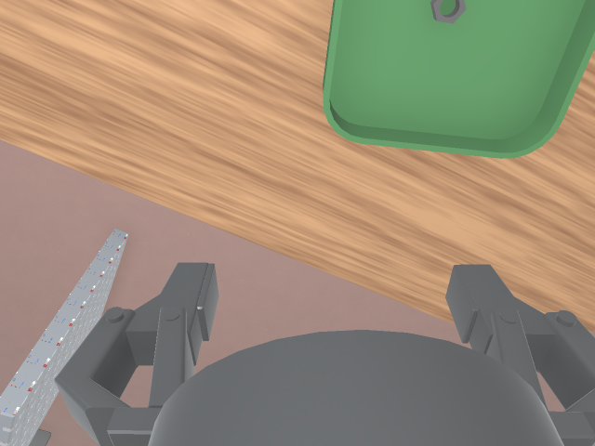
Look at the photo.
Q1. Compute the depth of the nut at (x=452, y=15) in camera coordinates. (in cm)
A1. 29.9 centimetres

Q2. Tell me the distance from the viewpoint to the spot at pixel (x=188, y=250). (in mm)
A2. 1582 millimetres

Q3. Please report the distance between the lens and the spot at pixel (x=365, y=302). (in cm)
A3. 168.5 centimetres

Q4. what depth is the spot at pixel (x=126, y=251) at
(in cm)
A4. 159.5 centimetres

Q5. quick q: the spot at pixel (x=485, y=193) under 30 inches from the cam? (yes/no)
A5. Yes

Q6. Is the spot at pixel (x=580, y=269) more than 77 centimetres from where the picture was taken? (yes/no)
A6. No

